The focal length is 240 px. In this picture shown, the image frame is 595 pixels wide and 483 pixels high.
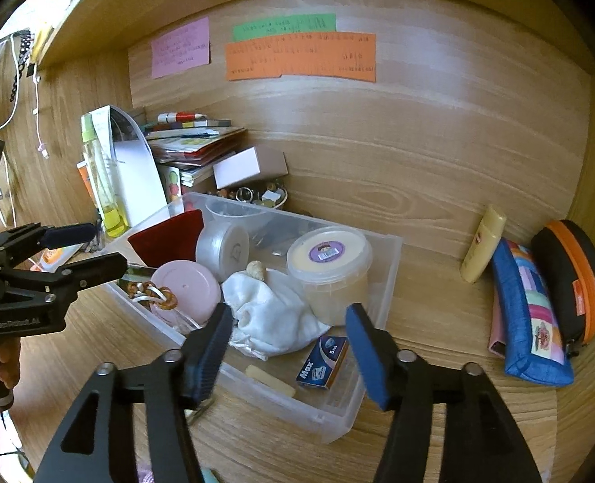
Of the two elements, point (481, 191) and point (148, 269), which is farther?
point (481, 191)

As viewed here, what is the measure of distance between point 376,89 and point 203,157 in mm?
223

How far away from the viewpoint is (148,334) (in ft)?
0.64

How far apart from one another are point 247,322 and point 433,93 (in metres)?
0.30

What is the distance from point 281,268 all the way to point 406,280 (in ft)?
0.49

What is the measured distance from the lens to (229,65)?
271 mm

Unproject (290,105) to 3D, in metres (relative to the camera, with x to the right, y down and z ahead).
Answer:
(-0.007, -0.178, 0.281)

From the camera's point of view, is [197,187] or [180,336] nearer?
[180,336]

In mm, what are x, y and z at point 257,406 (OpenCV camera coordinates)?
(-29, 125, 151)

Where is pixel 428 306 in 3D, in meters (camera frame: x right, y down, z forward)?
(0.145, 0.070, 0.231)

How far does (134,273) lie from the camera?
0.664 ft

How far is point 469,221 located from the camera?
262 millimetres

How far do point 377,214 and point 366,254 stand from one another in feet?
0.53

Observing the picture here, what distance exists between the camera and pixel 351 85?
0.783 feet

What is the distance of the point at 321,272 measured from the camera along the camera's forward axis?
0.567 ft

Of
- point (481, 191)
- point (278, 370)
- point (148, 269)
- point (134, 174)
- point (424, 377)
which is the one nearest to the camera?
point (424, 377)

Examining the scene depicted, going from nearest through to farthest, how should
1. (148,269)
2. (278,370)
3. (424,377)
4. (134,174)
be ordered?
(424,377)
(278,370)
(148,269)
(134,174)

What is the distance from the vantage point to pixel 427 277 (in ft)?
0.88

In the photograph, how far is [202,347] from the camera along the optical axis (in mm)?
77

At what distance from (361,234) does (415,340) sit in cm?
11.8

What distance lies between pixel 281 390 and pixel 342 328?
0.09m

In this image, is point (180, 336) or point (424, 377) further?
point (180, 336)

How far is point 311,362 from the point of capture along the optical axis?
0.565 feet
